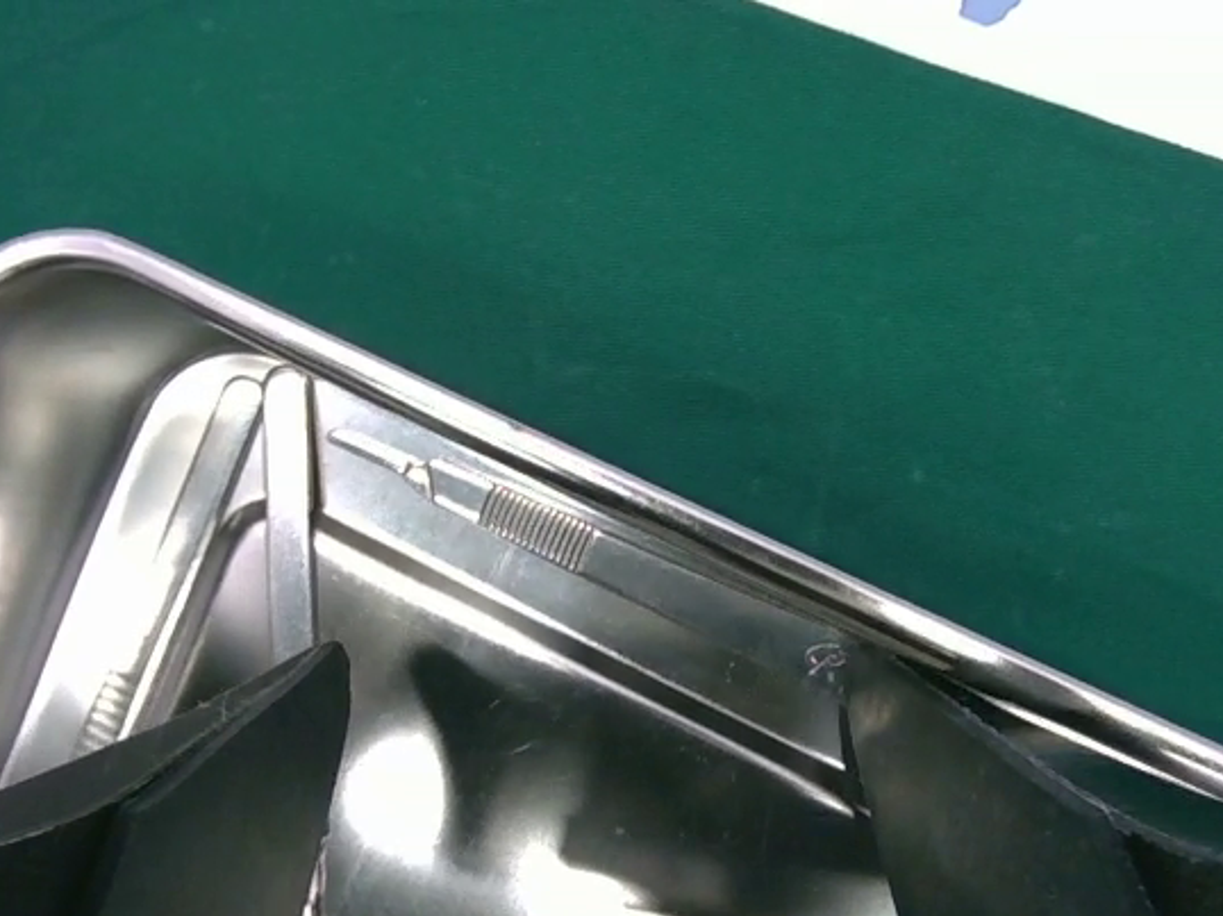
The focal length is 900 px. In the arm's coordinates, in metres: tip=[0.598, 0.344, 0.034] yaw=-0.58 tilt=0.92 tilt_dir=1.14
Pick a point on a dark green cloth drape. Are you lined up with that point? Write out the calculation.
Dark green cloth drape: pixel (974, 339)
Where the gripper would land if it went straight down: (607, 661)
Offset right in the image ~ 0.061 m
Offset up in the image ~ 0.054 m
Image right, in the arm's axes = (cos(yaw), sin(yaw)) = (cos(-0.58), sin(-0.58)) = (0.836, -0.548)
Image up, in the arm's axes = (-sin(yaw), cos(yaw)) = (0.548, 0.836)
Move = offset right * image right + offset up * image up = 0.061 * (0.836, -0.548) + 0.054 * (0.548, 0.836) = (0.081, 0.012) m
Goal = tip + move = (0.598, 0.344) + (0.081, 0.012) = (0.679, 0.356) m
Length of the move = sqrt(0.081**2 + 0.012**2) = 0.082 m
Lined up (within 0.02 m)? 0.082 >= 0.02, so no
